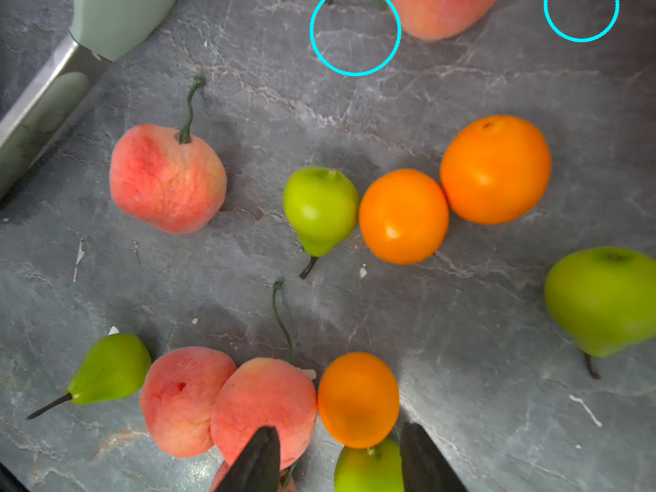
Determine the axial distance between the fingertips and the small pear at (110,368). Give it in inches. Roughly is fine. 2 inches
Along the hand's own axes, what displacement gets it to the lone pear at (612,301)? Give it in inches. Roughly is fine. Right: 3 inches, up: 2 inches, forward: 1 inch
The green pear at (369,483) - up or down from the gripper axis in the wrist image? Down
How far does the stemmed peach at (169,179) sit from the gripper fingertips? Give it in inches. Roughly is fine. 4 inches
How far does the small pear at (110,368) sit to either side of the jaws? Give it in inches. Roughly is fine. Left: 4 inches
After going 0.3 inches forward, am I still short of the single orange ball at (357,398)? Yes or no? Yes
